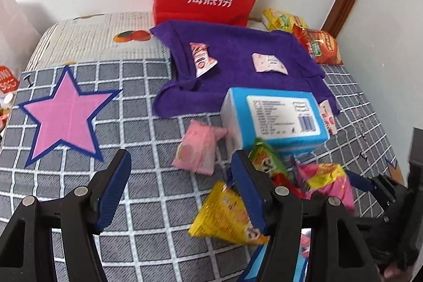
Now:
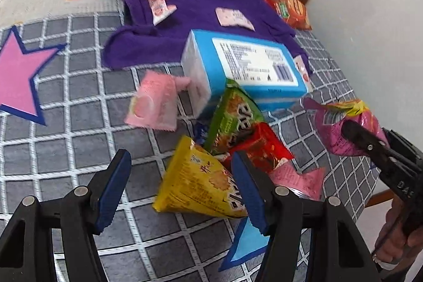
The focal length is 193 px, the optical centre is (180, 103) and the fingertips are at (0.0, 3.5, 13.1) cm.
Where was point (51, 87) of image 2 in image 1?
[107, 130]
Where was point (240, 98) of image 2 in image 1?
[265, 153]
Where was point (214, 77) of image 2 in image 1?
[246, 133]
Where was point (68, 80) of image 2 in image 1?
[123, 124]
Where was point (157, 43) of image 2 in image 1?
[200, 97]
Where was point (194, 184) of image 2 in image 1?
[222, 218]
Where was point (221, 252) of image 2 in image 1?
[237, 271]
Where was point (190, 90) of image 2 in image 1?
[227, 139]
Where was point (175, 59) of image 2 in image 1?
[215, 109]
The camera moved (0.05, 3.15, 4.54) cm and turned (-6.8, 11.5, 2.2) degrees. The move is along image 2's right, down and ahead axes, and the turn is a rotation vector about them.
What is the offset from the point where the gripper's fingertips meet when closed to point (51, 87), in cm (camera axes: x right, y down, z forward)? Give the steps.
Match in image 1: (107, 130)
Lens distortion: too large to triangulate
Depth by eye ≈ 18.8 cm
Right of the camera ≈ -15.1 cm
Down from the camera ≈ -1.9 cm
From the fingertips = (right, down, depth) - fingertips = (-15.1, -1.9, 18.8) - (0.0, 3.5, 13.1) = (-15.1, -5.4, 5.7) cm
Would closing now pinch that exact spot? no
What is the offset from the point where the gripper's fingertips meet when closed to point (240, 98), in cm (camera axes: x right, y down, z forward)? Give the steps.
Match in image 1: (265, 153)
Lens distortion: too large to triangulate
Depth by eye ≈ 16.3 cm
Right of the camera = (x - centre x) · depth / focal length = (240 - 180) · 16.3 / 193 = 5.1 cm
Down from the camera = (y - centre y) · depth / focal length = (98 - 103) · 16.3 / 193 = -0.4 cm
From the fingertips = (right, down, depth) - fingertips = (5.1, -0.4, 16.3) - (0.0, 3.5, 13.1) = (5.1, -3.9, 3.2) cm
Would closing now pinch that exact spot? no
